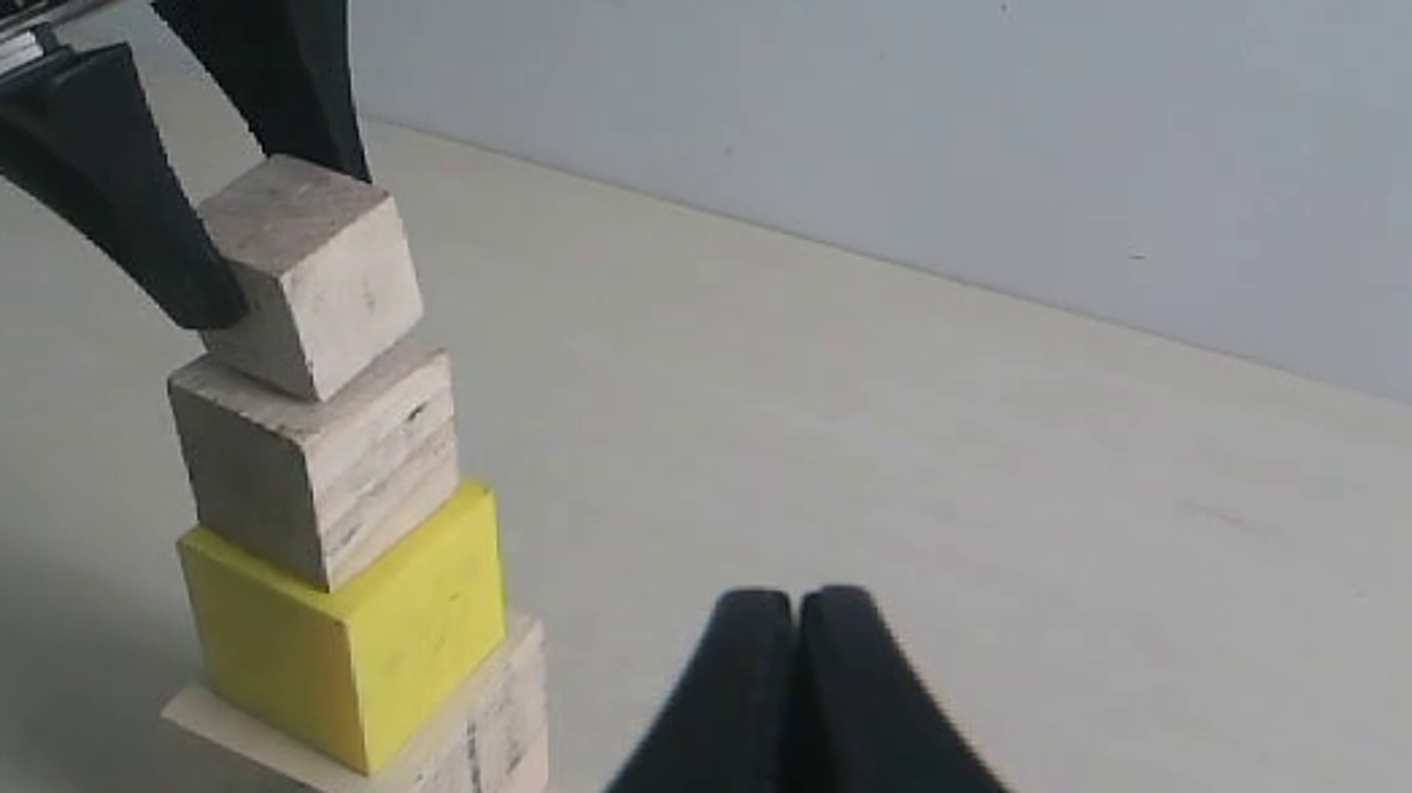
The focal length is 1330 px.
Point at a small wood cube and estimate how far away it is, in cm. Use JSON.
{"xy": [311, 241], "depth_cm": 31.6}
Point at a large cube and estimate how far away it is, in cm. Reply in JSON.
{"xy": [311, 484], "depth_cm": 32.0}
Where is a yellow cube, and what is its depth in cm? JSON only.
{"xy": [346, 667], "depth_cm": 34.6}
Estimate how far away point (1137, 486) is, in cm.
62.1
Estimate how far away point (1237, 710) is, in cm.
51.1
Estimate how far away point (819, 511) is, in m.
0.590
